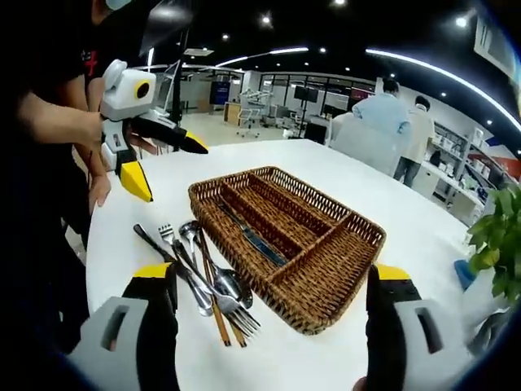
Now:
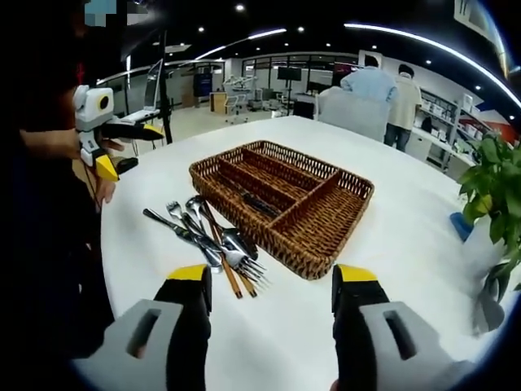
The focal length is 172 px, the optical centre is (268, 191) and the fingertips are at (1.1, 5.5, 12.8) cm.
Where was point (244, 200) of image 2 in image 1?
[244, 236]
